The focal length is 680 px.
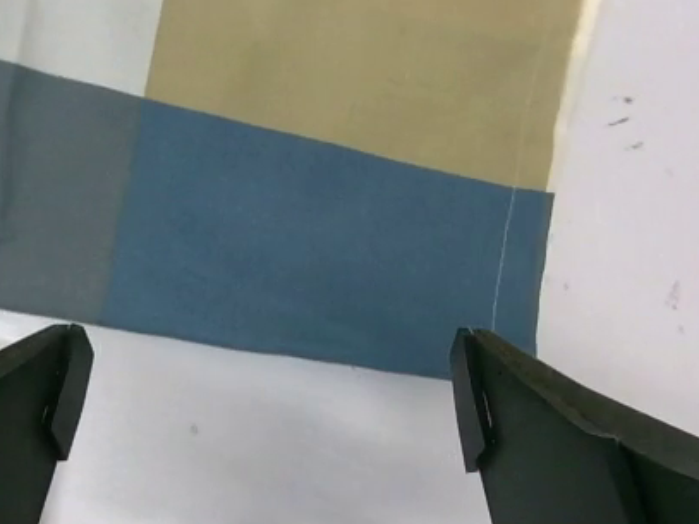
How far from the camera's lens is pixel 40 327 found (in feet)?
0.822

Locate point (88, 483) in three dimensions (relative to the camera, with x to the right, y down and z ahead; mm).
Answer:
(-105, 89, 262)

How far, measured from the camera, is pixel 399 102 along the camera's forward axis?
0.291m

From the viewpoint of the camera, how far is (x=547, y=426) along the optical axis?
4.04 inches

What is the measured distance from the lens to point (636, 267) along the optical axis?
1.072 feet

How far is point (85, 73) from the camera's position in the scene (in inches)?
10.05

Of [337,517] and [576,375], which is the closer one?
[337,517]

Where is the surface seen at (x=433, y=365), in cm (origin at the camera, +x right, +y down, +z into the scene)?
(3.5, 4.4, 29.3)

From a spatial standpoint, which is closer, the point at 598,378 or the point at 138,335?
the point at 138,335

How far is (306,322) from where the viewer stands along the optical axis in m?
0.279

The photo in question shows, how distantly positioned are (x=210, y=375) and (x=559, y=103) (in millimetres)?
196

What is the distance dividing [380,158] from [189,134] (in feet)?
0.264

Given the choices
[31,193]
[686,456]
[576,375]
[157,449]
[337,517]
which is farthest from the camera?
[576,375]

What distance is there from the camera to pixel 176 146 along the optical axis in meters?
0.265

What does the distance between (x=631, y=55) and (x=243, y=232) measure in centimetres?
20.1

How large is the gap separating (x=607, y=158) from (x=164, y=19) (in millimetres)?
207

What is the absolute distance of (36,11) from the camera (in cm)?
25.1

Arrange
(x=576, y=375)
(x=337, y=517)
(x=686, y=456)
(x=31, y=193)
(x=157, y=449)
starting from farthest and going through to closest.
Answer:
1. (x=576, y=375)
2. (x=337, y=517)
3. (x=157, y=449)
4. (x=31, y=193)
5. (x=686, y=456)

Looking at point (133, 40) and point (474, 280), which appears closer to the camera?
point (133, 40)

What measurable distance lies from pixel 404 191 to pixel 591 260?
97 millimetres

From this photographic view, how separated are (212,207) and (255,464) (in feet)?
0.356

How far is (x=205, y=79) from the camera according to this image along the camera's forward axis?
26.9cm

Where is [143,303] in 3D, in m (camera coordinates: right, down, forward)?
(-0.081, 0.016, 0.260)
